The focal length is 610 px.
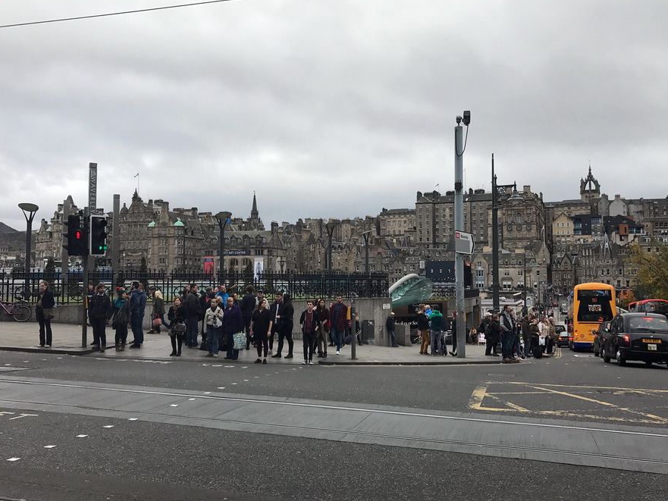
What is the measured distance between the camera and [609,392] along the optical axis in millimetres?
12696

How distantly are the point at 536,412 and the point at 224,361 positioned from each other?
9.50m

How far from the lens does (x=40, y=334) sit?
18.0 meters

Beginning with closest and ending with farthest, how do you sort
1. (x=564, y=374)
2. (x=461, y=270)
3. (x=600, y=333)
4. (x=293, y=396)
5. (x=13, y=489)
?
1. (x=13, y=489)
2. (x=293, y=396)
3. (x=564, y=374)
4. (x=461, y=270)
5. (x=600, y=333)

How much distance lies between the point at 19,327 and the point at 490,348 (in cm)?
1841

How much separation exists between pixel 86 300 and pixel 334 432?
12.2 m

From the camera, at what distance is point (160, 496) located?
593 cm

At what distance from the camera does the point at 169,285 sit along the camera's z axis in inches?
1088

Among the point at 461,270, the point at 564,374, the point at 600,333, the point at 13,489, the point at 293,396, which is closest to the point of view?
the point at 13,489

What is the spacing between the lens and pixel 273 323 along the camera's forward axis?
1805cm

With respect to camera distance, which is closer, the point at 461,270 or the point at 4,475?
the point at 4,475

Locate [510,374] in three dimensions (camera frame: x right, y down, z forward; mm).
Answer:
(4681, 3298, 16051)

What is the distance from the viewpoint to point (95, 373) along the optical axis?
1365 centimetres

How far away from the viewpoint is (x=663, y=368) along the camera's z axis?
20.2 m

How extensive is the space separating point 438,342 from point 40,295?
13.6m

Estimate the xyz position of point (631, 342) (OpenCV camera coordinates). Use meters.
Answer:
(9.87, 3.05, 20.11)

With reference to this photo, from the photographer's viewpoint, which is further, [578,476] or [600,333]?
[600,333]

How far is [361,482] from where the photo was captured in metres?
6.38

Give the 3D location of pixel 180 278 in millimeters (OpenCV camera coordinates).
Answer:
(-6655, 1225, 26310)

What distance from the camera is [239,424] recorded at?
349 inches

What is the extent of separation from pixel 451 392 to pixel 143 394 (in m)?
5.96

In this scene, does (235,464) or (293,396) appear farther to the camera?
(293,396)

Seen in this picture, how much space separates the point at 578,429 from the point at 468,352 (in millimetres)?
17583
